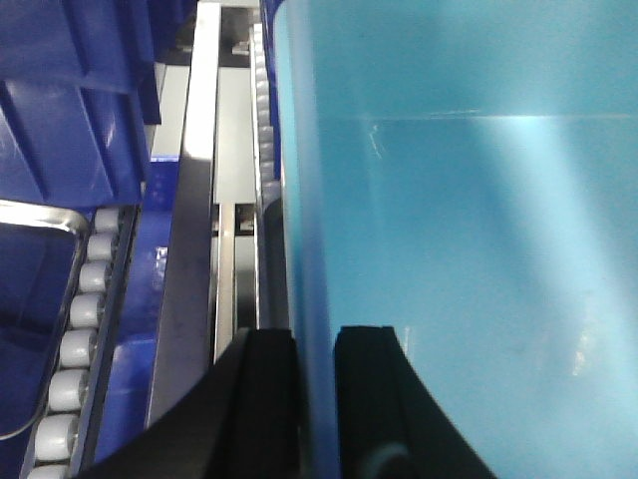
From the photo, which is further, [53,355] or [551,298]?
[53,355]

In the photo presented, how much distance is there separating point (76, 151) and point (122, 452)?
0.429 metres

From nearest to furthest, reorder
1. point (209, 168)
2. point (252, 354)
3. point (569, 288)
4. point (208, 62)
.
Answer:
point (252, 354) < point (569, 288) < point (209, 168) < point (208, 62)

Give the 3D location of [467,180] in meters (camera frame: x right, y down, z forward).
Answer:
(0.072, -0.016, 0.223)

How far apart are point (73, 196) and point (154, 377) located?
0.218m

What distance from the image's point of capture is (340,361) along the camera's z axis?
0.319 ft

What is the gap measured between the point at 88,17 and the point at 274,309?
27.3 centimetres

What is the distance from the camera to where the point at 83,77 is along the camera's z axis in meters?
0.388

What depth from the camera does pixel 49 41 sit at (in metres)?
0.365

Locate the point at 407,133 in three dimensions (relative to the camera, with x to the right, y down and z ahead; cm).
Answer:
(4.8, -4.0, 23.9)

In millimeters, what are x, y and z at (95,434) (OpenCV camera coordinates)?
(-164, 168, 383)

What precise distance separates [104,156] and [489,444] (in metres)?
0.392

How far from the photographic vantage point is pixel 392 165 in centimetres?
23.9

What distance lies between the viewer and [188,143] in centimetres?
55.1

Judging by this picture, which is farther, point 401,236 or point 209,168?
point 209,168

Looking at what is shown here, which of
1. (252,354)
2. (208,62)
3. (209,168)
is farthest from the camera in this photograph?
(208,62)

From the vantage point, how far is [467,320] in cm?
22.1

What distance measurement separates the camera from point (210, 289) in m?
0.417

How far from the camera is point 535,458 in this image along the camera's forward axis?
0.215 meters

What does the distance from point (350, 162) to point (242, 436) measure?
0.179m

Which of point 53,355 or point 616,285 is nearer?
point 616,285

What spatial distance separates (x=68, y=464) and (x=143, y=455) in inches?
14.12

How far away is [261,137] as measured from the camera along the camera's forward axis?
646 millimetres
